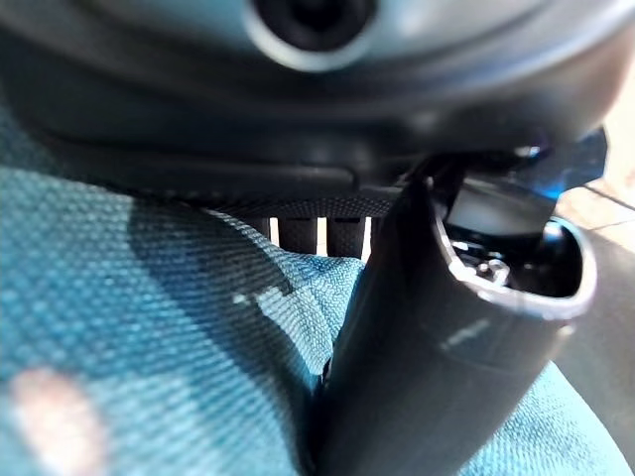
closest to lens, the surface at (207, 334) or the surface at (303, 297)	the surface at (207, 334)
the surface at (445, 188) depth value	6.2 cm
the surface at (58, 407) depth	4.0 cm
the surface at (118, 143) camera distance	5.5 cm
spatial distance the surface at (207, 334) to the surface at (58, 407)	2.6 cm
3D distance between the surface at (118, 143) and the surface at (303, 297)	6.2 cm
